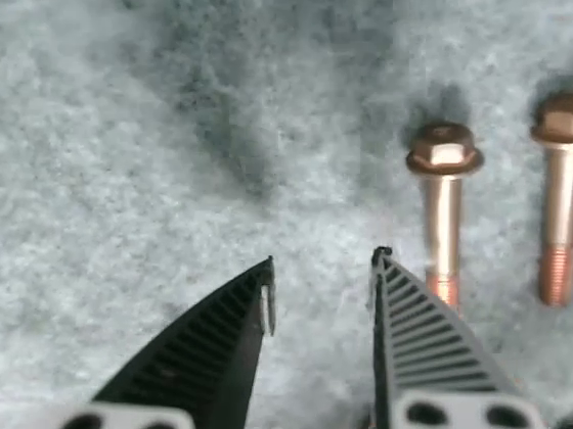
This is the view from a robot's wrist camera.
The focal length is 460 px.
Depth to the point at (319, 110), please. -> Maybe 12.6 centimeters.
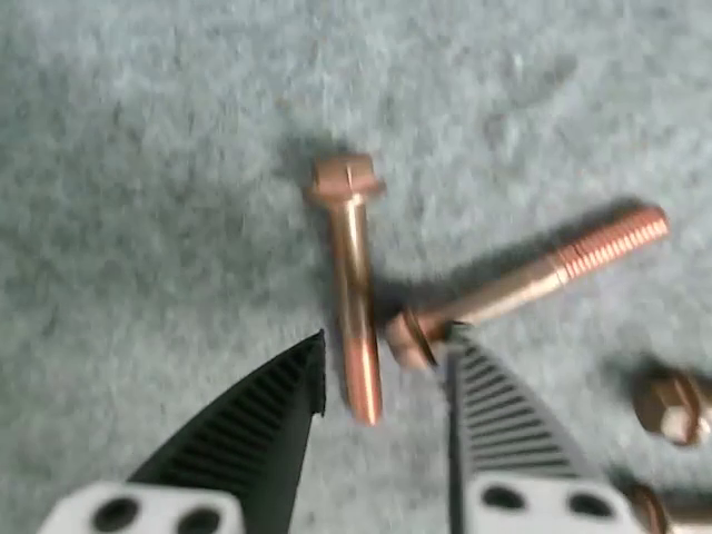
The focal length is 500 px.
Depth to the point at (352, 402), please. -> Maybe 14.7 centimeters.
